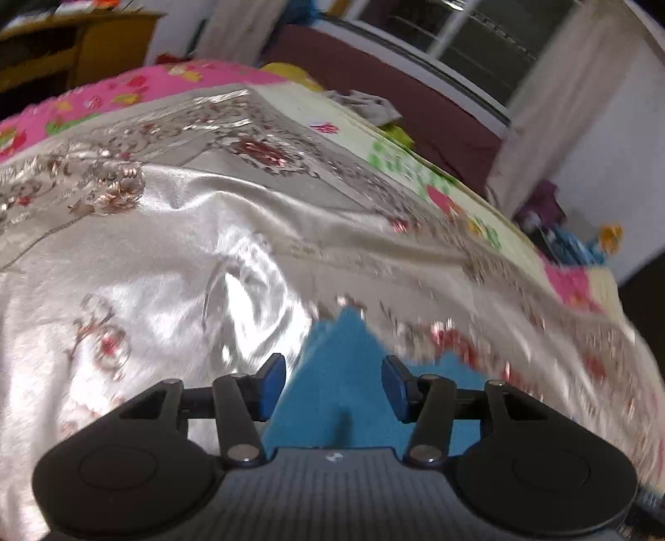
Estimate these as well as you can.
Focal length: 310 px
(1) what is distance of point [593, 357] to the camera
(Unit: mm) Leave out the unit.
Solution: 600
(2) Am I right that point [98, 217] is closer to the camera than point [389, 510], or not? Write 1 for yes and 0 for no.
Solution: 0
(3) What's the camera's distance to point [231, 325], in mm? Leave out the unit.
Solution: 243
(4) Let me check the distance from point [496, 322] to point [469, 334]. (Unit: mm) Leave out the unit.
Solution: 116
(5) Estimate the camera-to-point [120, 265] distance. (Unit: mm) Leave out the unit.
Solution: 215
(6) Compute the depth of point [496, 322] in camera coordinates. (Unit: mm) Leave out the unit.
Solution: 498
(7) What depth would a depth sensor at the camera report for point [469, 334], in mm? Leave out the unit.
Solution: 426
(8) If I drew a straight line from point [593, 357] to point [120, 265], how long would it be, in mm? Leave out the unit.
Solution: 978
